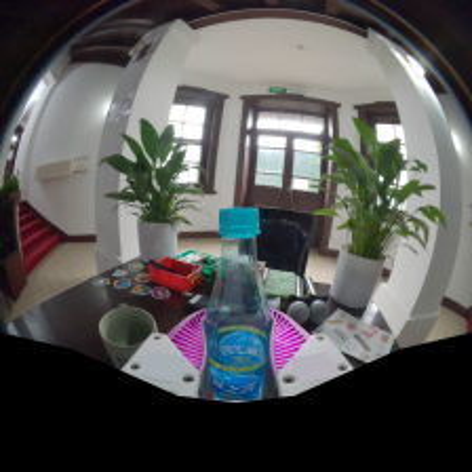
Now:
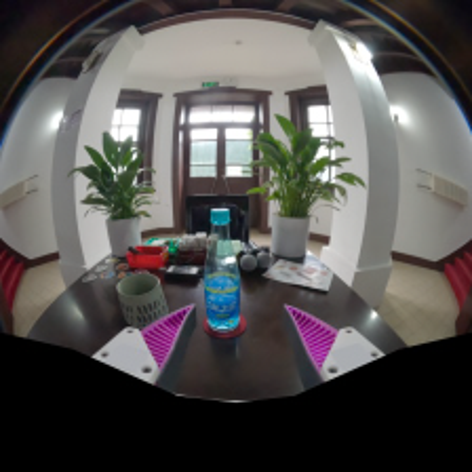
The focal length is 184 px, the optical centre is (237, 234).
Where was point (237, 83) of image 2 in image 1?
[305, 91]
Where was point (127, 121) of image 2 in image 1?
[191, 118]
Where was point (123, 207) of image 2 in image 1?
[157, 208]
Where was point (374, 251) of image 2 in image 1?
[428, 299]
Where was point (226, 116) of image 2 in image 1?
[295, 126]
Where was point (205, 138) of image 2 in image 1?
[272, 145]
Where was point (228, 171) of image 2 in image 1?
[295, 184]
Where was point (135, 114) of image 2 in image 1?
[200, 113]
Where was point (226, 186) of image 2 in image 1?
[291, 200]
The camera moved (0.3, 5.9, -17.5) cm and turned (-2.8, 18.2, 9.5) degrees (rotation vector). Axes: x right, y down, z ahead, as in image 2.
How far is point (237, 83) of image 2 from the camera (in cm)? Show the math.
In image 1: (305, 91)
Lens distortion: too large to triangulate
Depth by eye ≈ 338.2 cm
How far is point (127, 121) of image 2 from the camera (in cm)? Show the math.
In image 1: (191, 118)
Lens distortion: too large to triangulate
Depth by eye ≈ 327.7 cm
